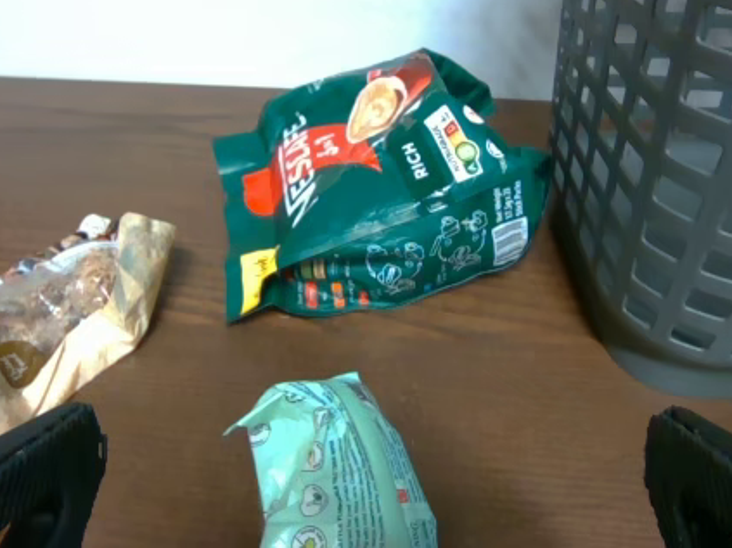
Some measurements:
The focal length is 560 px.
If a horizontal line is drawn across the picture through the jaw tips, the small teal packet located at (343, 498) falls below it.
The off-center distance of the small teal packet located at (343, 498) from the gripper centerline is 10 mm to the left.
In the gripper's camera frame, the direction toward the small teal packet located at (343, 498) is down.
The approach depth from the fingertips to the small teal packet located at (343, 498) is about 69 mm.
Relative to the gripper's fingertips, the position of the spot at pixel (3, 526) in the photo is lower.
